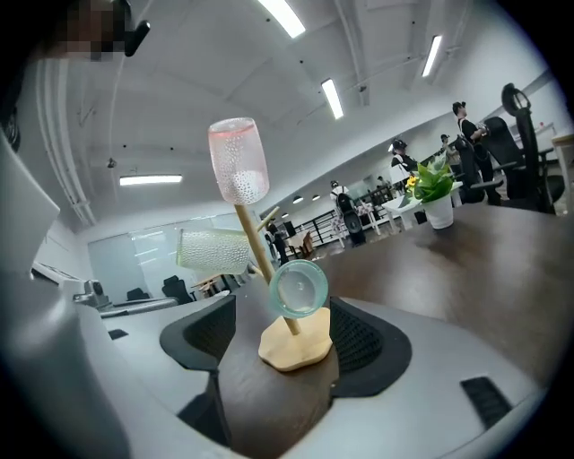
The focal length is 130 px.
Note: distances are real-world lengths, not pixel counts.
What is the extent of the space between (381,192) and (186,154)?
603.4cm

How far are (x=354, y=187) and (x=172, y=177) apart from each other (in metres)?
5.669

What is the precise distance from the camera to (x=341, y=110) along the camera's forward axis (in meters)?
2.139

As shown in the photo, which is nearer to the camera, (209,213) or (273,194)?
(209,213)

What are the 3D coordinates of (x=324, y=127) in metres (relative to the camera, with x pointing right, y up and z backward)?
(1.217, 3.183, -3.516)

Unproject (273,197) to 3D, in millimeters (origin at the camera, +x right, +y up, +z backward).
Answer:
(-450, 1262, -5095)

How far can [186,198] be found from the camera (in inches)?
132.30

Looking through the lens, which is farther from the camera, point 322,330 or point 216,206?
point 216,206

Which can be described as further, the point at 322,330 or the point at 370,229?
the point at 370,229

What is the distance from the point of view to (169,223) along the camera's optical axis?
110.37 inches

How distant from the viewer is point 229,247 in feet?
0.614

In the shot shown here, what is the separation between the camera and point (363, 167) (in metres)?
4.400

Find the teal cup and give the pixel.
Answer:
[299,290]

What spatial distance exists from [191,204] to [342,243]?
4.217 meters

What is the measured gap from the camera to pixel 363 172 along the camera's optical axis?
4472mm

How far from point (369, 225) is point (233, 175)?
4.421m

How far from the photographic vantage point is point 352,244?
302.6cm

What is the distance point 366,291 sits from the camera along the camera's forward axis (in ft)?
0.863
